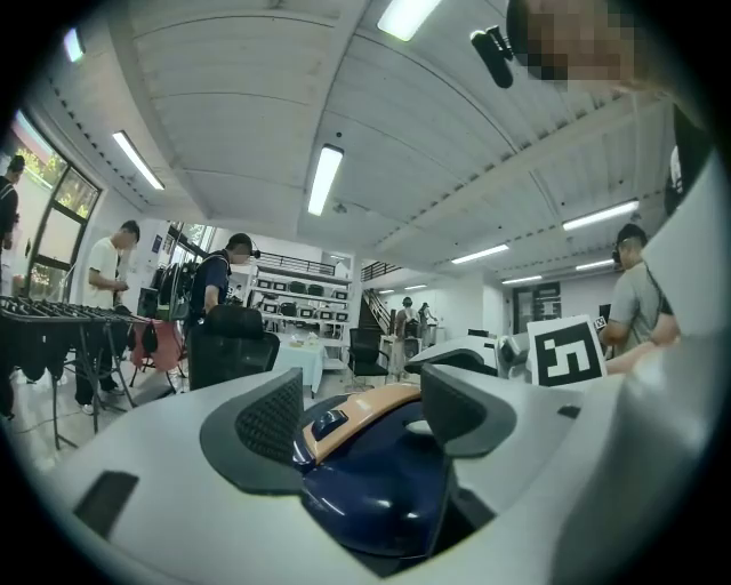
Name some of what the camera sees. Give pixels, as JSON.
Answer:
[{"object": "blue dome", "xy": [376, 481]}]

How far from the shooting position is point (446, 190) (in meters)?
1.93

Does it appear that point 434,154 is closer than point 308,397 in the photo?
Yes

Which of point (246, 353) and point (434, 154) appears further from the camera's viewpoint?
point (434, 154)

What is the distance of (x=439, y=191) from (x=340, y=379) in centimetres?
318.9

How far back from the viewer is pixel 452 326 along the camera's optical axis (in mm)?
4394

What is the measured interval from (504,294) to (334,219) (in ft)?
17.17

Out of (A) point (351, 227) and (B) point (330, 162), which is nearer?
(B) point (330, 162)

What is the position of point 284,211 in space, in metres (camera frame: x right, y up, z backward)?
(-1.339, 1.274, -2.637)

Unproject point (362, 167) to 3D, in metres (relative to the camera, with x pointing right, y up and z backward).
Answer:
(-0.016, 1.377, -1.748)

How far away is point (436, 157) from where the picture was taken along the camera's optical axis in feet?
4.84

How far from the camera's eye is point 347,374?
2.94 metres

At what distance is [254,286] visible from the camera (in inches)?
102.18

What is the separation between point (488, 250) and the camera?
100.40 inches

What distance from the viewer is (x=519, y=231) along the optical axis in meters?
2.38

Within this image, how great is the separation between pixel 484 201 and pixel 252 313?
9.368 ft

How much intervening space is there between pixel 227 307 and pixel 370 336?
2110mm

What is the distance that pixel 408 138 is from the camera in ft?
4.34
